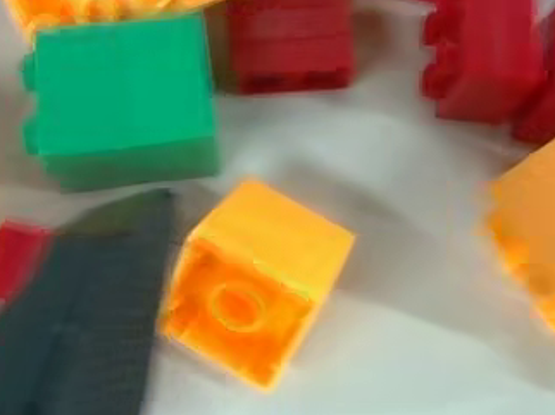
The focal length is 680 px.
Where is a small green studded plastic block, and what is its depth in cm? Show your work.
Position in the image: (124, 100)
Endpoints: (29, 114), (213, 92)
Size in the image = sqrt((213 - 29)**2 + (114 - 92)**2) = 185 px
Physical size ~ 3.7 cm
Distance from the camera = focal length * physical size / size in the image = 680 * 3.7 / 185 = 13.6 cm
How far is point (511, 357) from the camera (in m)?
0.155
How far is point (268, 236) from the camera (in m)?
0.140
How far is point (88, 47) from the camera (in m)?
0.141
